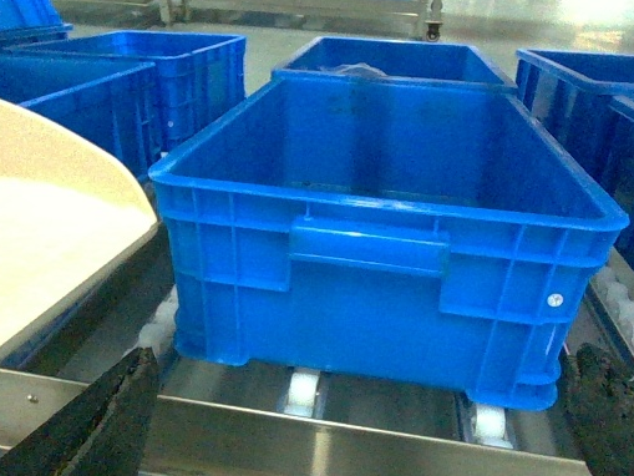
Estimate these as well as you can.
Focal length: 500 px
(1) For this image, determine the depth of pixel x=307, y=90.
Solution: ~71.2 centimeters.
(2) Is pixel x=396, y=272 nearer to the camera than pixel x=147, y=330, or the other way round?
Solution: Pixel x=396, y=272.
(3) If I drew a straight line from pixel x=511, y=395 to pixel x=396, y=272, how long would it be?
Solution: ~14.5 centimeters.
(4) Depth of pixel x=491, y=77 from the viewer?
Solution: ~81.1 centimeters.
(5) Camera distance of pixel x=526, y=60?
Solution: ~99.8 centimeters.
(6) Say the depth of pixel x=511, y=395.
Solution: ~37.8 centimeters.
(7) At what distance from the camera does pixel x=520, y=461 appear?
Solution: ~33.0 centimeters.
(8) dist pixel x=526, y=60 to pixel x=491, y=77?
Solution: ~24.9 centimeters.
